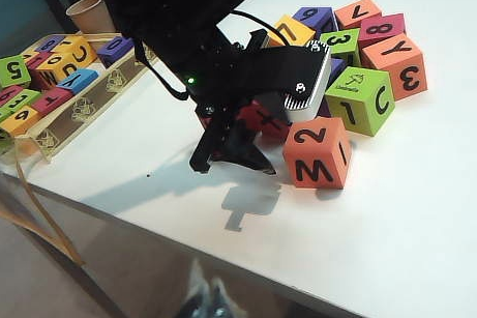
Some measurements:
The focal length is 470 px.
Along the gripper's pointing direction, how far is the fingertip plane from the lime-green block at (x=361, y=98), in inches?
14.0 in

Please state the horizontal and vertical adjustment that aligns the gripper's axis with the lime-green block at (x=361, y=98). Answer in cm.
11.3 cm right / 15.9 cm down

